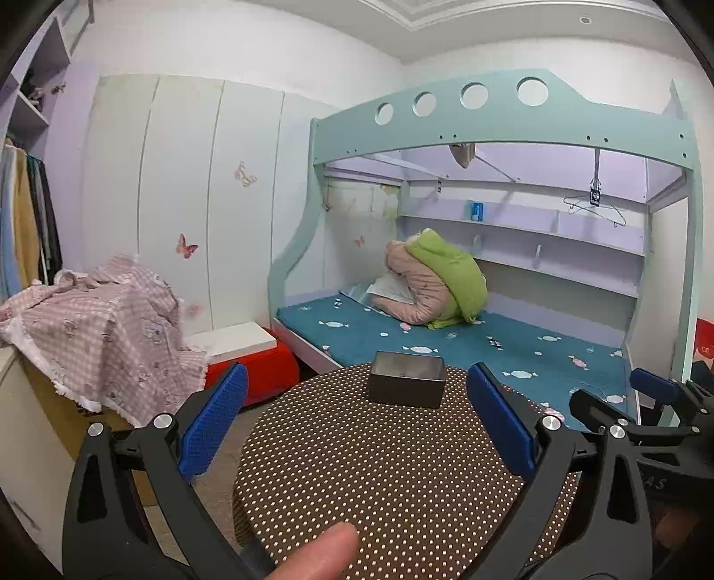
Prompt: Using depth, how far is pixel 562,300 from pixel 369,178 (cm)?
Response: ~161.7 cm

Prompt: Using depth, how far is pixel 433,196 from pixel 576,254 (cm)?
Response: ~119.1 cm

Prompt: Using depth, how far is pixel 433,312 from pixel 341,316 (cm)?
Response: ~55.2 cm

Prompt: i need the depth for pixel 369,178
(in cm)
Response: ~194.6 cm

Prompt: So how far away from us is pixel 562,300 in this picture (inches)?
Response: ~55.1 in

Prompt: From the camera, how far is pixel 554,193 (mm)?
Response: ~1349 mm

